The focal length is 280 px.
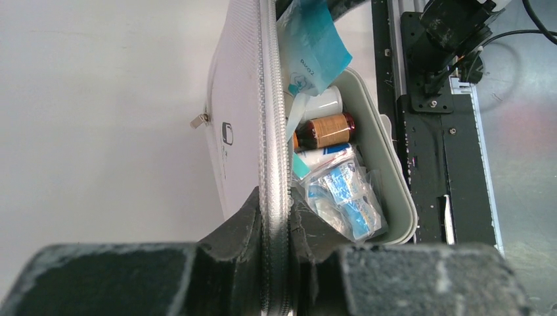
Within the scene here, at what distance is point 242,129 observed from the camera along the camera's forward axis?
0.559 feet

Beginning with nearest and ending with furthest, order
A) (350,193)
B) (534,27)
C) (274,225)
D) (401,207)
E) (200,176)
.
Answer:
(274,225) < (401,207) < (350,193) < (200,176) < (534,27)

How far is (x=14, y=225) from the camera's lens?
0.404 meters

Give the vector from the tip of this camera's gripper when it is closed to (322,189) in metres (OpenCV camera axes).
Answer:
(0.061, 0.023, 0.246)

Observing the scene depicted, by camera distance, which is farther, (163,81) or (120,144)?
(163,81)

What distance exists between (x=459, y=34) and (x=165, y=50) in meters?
0.452

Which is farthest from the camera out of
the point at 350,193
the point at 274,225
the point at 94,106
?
the point at 94,106

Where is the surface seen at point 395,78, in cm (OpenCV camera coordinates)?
(19.9, -14.1, 48.8)

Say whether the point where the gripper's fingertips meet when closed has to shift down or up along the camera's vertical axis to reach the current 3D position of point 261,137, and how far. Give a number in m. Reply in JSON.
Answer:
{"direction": "up", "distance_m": 0.027}

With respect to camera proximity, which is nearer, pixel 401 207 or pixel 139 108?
pixel 401 207

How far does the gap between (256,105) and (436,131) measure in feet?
1.347

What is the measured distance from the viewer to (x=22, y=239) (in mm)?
399

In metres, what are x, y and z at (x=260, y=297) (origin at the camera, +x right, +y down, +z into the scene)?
(-0.007, 0.046, 0.095)

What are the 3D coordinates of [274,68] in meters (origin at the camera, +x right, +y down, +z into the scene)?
(-0.003, -0.043, 0.132)

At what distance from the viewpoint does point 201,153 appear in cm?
44.1

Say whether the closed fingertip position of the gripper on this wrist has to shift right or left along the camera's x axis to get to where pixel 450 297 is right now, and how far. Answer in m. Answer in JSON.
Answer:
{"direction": "right", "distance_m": 0.021}

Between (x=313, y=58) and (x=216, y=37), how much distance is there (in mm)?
408

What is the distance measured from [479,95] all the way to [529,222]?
214 millimetres

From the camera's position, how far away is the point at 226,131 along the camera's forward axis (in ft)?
0.693

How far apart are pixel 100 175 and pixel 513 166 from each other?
64.5 centimetres

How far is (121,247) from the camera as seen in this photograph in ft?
0.114

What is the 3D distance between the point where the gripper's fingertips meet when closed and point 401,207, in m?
0.268

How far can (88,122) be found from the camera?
45.0cm

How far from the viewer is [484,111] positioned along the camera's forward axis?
1.545 ft

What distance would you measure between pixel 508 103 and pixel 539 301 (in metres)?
0.305

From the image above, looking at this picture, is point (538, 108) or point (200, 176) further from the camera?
point (538, 108)

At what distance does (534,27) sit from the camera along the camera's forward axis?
1.708 ft
